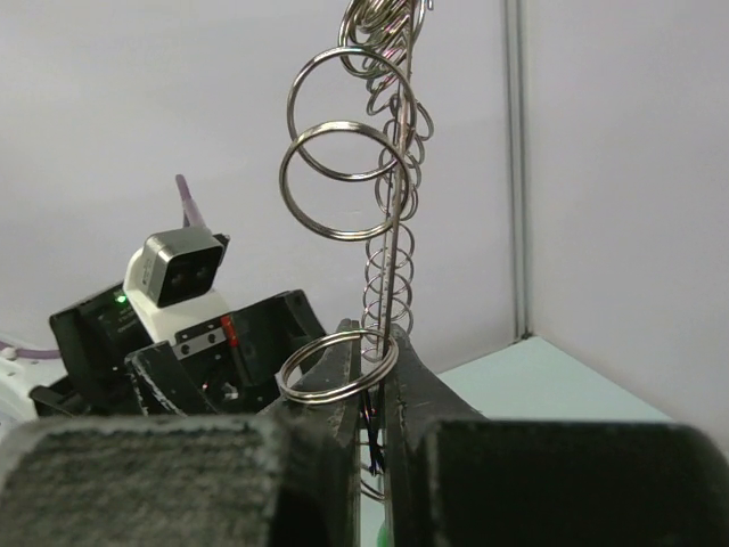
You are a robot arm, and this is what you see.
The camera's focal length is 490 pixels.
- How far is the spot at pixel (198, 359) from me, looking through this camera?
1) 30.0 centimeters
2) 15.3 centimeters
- 1)
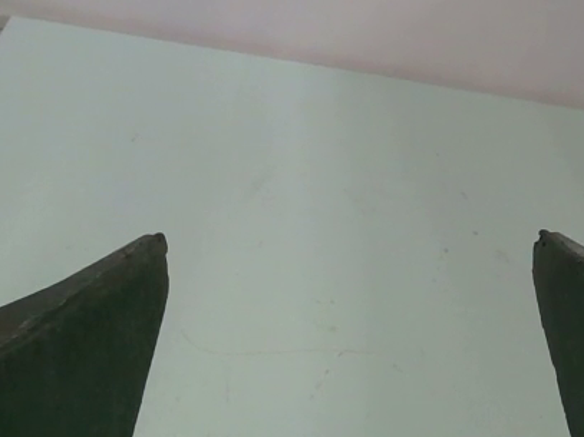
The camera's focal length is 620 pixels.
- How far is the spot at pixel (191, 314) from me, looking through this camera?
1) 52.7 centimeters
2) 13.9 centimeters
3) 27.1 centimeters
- 1)
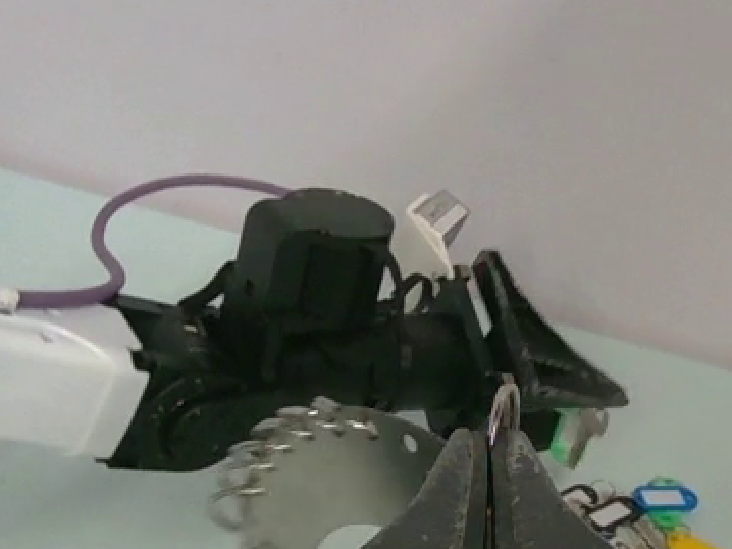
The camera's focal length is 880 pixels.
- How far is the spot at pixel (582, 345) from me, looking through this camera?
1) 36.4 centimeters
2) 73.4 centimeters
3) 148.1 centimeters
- 2)
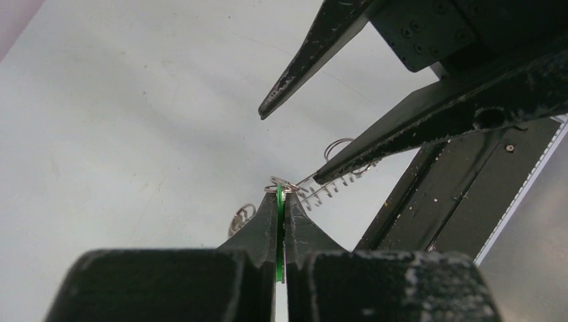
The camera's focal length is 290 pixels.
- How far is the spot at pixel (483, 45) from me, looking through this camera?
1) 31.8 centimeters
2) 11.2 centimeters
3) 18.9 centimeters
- 2)
